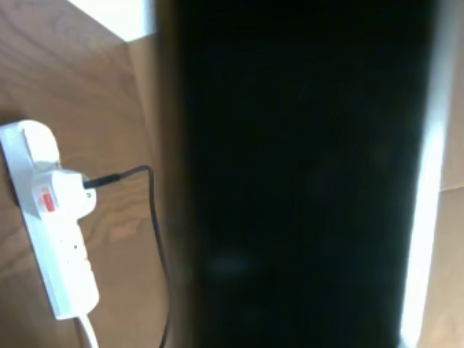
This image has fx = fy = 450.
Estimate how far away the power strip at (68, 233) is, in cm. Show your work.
Actual size ≈ 20.2 cm
Edges: (32, 120), (92, 308)
Size in pixels = √((92 - 32)² + (308 - 120)²) = 197 px
Depth = focal length · actual size / size in pixels = 450 · 20.2 / 197 = 46.1 cm
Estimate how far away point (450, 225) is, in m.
0.82
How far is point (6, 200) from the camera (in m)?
0.42
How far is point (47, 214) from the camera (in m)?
0.43
